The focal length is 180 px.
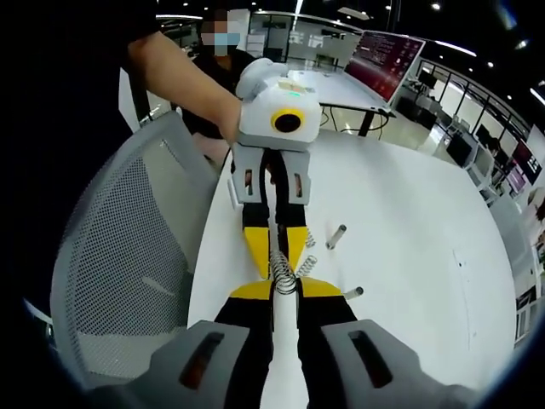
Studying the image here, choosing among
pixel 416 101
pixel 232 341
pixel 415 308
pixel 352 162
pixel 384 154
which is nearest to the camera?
pixel 232 341

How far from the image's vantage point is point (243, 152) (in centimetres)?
16.9

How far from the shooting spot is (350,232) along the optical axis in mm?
306

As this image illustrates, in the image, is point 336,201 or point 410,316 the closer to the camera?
point 410,316

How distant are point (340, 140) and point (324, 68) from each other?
5.518 meters

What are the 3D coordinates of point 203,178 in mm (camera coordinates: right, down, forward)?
(-146, -42, 320)

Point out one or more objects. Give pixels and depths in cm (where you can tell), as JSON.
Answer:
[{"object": "pin", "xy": [337, 236], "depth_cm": 25.2}, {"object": "grey mesh chair", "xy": [127, 256]}]

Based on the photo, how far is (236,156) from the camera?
16.6cm

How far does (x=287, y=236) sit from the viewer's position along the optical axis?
17.0 centimetres

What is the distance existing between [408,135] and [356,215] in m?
3.655

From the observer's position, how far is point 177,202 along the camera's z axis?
0.252 metres

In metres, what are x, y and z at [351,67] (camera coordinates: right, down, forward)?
(0.267, -0.500, 0.505)

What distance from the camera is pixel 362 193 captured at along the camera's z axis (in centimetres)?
37.3

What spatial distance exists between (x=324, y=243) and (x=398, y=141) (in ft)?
10.057

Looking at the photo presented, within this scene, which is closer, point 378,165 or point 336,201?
point 336,201

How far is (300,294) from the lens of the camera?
91 millimetres

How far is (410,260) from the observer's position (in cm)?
27.2
